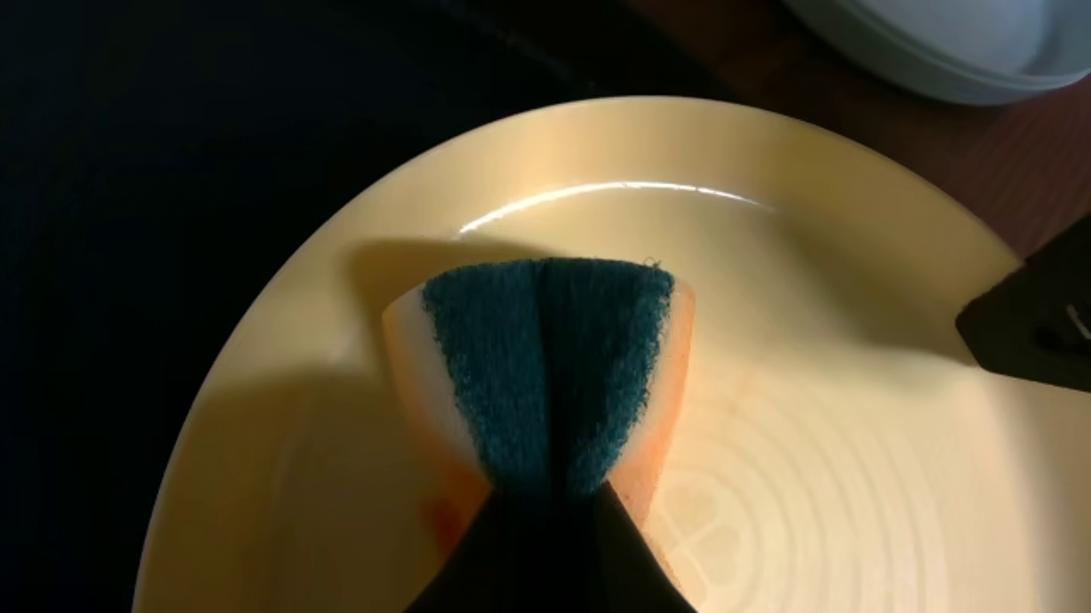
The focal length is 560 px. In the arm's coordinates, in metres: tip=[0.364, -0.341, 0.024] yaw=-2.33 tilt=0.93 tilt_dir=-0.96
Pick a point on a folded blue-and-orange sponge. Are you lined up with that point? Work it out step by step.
Folded blue-and-orange sponge: pixel (546, 383)
Going straight down, the gripper lands at: (543, 503)
Error right in the picture ≈ -0.005 m
Error up in the picture ≈ 0.016 m
Picture right, in the arm's axes = (cos(yaw), sin(yaw)) = (cos(-2.33), sin(-2.33)) = (-0.688, -0.725)
Picture up, in the arm's axes = (-sin(yaw), cos(yaw)) = (0.725, -0.688)
Move = error right × picture right + error up × picture up = -0.005 × (-0.688, -0.725) + 0.016 × (0.725, -0.688) = (0.015, -0.007) m
Goal = tip + move = (0.364, -0.341) + (0.015, -0.007) = (0.379, -0.348) m
Length of the move = √(0.015² + (-0.007)²) = 0.017 m
Lined up (within 0.02 m)? 0.017 < 0.02, so yes
